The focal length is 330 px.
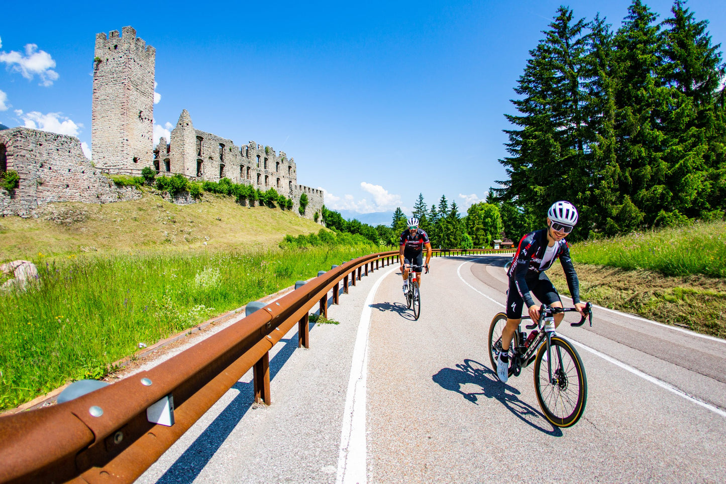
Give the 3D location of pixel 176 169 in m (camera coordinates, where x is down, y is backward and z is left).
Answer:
(-9.92, -45.28, 25.64)

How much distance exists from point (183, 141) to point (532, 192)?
142ft

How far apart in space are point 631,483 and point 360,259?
35.0 ft

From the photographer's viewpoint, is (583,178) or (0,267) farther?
(583,178)

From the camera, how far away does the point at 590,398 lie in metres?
3.84

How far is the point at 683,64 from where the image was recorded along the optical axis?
23094mm

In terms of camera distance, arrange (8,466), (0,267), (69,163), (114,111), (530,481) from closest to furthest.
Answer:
(8,466), (530,481), (0,267), (69,163), (114,111)

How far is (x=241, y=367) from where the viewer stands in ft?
9.59

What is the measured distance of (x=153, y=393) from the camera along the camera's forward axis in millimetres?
1717

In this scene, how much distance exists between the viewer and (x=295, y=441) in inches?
110

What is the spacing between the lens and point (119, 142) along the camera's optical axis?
38500 mm

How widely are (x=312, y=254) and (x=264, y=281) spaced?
8.28 metres

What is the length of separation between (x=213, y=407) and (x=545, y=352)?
352 centimetres

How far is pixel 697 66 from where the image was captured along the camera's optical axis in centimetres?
2238

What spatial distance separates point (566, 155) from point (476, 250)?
23347mm

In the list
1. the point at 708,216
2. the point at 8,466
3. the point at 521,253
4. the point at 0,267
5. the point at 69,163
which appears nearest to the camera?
the point at 8,466

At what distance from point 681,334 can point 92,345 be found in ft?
32.6

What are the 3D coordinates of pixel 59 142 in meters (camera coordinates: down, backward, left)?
(-8.69, -28.84, 26.59)

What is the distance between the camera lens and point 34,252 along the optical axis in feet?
69.4

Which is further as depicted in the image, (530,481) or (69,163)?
(69,163)

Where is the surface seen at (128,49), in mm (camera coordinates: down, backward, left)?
(-22421, -38406, 27316)

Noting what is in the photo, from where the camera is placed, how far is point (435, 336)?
6.10 meters

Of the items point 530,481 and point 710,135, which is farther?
point 710,135
